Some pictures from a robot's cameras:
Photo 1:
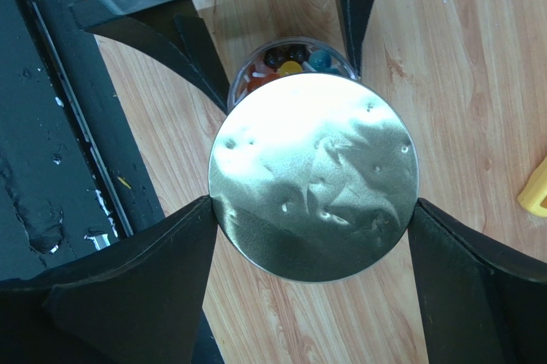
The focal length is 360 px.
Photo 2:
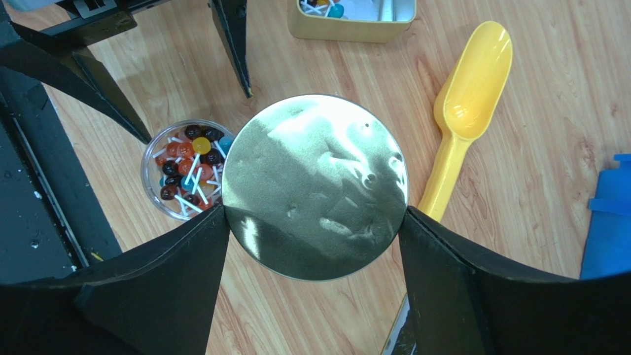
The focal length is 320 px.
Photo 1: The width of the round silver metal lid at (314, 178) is 7.8 cm.
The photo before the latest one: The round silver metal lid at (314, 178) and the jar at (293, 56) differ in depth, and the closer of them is the round silver metal lid.
